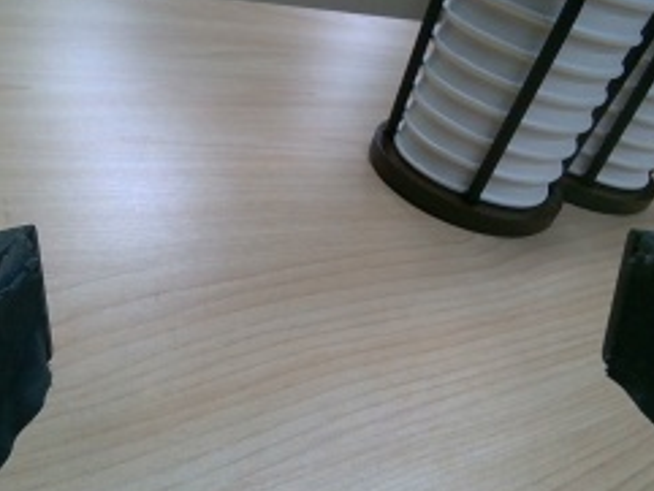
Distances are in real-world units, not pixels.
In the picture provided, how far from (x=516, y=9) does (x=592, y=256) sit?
0.133 metres

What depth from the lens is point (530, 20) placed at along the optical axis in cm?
25.2

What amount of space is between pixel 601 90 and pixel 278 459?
0.224m

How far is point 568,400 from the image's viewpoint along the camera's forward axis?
222 millimetres

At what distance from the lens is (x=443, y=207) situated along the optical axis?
0.298m

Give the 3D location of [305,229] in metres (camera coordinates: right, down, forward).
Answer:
(-0.010, -0.007, 0.261)

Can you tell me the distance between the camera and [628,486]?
0.198 m

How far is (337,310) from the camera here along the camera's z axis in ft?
0.736

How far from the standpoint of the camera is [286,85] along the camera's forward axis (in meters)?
0.384

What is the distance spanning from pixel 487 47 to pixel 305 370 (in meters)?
0.166

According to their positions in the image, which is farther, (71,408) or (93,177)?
(93,177)

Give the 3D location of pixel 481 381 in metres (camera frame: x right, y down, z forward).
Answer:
(0.054, 0.048, 0.217)

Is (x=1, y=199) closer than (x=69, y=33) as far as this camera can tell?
Yes

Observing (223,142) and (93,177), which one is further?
(223,142)

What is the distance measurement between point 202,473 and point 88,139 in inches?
6.96

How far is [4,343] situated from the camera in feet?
0.248

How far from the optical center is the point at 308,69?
0.419 meters
